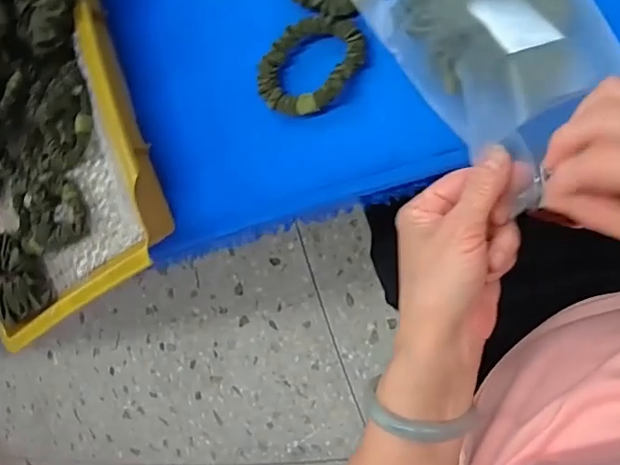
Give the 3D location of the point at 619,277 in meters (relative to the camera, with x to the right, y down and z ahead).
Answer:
(0.321, 0.051, 0.526)

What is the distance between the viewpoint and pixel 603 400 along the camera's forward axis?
0.942 feet

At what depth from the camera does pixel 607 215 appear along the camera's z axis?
0.248m

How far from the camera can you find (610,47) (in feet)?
0.854

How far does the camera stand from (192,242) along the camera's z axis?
0.431 meters

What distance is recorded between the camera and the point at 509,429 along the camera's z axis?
335 millimetres

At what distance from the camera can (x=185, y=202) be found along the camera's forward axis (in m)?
0.418

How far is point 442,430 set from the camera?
31.3cm

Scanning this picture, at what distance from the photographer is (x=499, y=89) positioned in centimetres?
27.0

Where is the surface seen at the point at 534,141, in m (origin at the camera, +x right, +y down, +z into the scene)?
(0.122, -0.051, 0.290)

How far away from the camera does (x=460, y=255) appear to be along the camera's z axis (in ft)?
0.938

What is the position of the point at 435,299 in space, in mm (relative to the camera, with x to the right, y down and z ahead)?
(65, 35, 289)

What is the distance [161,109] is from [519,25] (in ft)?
0.878
